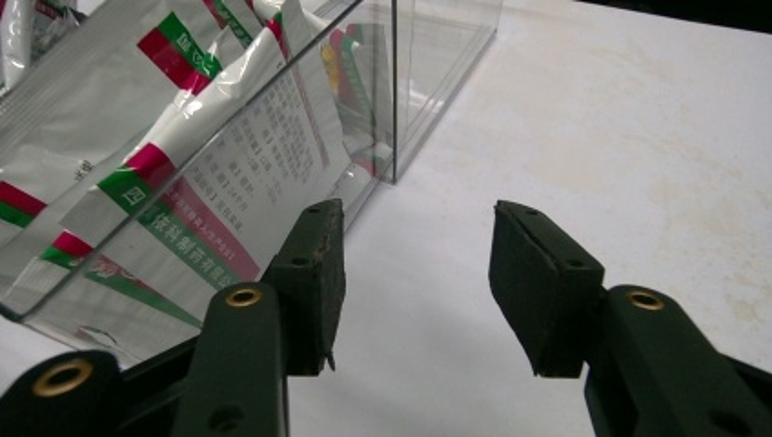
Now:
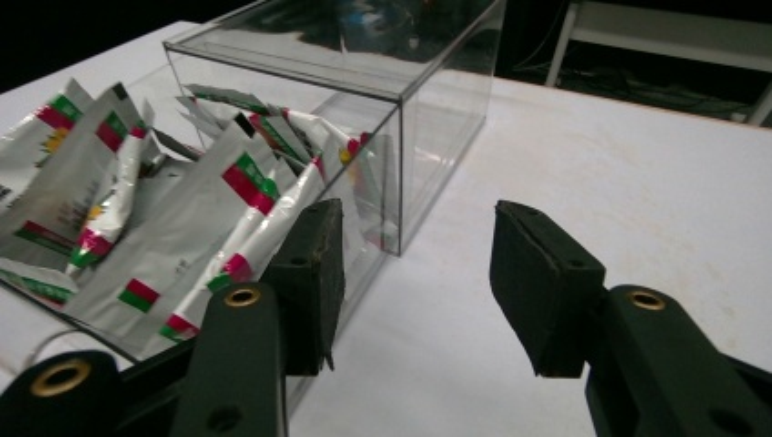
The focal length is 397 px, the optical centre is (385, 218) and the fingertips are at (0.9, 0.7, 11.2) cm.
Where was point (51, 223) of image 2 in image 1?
out of view
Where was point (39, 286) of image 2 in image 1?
out of view
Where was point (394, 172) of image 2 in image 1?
[386, 76]
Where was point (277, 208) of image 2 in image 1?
[213, 85]
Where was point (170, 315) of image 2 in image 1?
[59, 233]
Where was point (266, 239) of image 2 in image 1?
[199, 126]
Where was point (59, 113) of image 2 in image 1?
out of view
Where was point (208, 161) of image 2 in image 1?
[111, 16]
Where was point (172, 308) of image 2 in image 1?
[61, 222]
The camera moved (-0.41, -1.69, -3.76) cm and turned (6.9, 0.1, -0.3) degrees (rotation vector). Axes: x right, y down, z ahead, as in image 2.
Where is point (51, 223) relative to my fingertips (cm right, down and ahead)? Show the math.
Match in image 1: out of view, so can't triangulate
Depth by eye ≈ 16.6 cm
Right of the camera = (x − centre x) × depth ÷ focal length = (51 − 385) × 16.6 ÷ 397 = -14.0 cm
Down from the camera = (y − centre y) × depth ÷ focal length = (223 − 218) × 16.6 ÷ 397 = 0.2 cm
From the fingertips = (right, down, depth) − fingertips = (-14.0, 0.2, 16.6) − (0.9, 0.7, 11.2) = (-14.9, -0.5, 5.4) cm
Between the fingers? no
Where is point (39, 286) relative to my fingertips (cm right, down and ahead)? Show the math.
Match in image 1: out of view, so can't triangulate
Depth by eye ≈ 13.7 cm
Right of the camera ≈ -12.1 cm
Down from the camera ≈ 2.4 cm
From the fingertips = (right, down, depth) − fingertips = (-12.1, 2.4, 13.7) − (0.9, 0.7, 11.2) = (-13.0, 1.7, 2.5) cm
Between the fingers? no
